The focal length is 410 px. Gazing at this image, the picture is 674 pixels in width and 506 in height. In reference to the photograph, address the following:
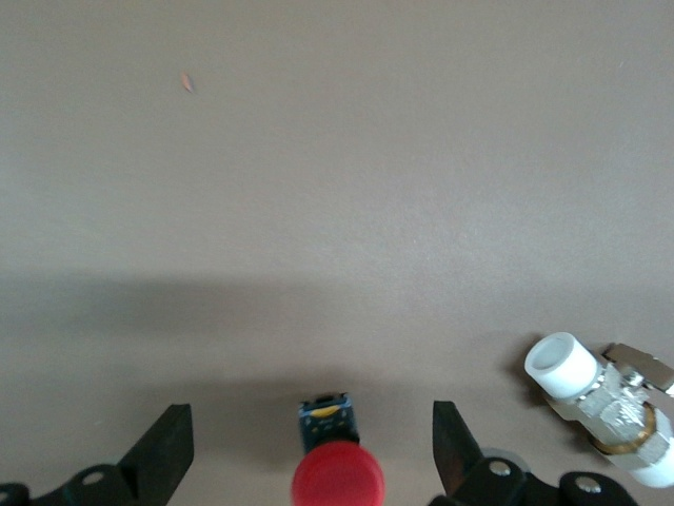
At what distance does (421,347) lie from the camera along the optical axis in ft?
0.81

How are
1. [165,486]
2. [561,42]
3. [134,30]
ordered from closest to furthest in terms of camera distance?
1. [165,486]
2. [134,30]
3. [561,42]

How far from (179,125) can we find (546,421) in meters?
0.28

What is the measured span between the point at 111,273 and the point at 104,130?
0.08m

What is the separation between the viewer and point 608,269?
0.26 metres

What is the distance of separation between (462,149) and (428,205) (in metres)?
0.04

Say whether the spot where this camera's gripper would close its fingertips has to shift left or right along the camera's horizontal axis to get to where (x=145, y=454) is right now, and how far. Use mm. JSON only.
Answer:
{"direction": "left", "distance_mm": 45}

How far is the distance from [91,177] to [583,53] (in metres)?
0.31

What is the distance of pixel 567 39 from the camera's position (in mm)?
260

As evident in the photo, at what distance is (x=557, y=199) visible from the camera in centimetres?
25.7

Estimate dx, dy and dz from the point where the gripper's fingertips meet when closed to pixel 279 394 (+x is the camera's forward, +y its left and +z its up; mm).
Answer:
(74, 25, -18)

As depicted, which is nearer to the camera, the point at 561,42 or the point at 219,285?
the point at 219,285

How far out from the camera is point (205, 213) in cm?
23.5

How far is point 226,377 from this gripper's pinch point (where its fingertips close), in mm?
90

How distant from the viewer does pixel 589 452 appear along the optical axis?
0.840ft

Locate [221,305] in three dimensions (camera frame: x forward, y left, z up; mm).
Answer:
(235, 68, -27)

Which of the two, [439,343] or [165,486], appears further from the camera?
[439,343]

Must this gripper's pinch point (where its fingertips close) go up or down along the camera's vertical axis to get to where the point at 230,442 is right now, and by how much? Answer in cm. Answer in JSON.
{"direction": "down", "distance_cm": 4.4}

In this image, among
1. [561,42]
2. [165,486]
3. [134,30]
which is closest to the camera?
[165,486]

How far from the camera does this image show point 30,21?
0.23 meters

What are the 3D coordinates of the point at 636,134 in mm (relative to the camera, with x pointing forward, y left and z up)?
(264, -193, 80)

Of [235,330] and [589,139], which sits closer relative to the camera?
[235,330]

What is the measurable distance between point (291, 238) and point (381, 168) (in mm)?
69

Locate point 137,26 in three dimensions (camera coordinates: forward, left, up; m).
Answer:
(0.233, 0.117, 0.133)

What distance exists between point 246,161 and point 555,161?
192 millimetres

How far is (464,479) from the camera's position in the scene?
0.10 m

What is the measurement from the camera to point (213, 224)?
236 mm
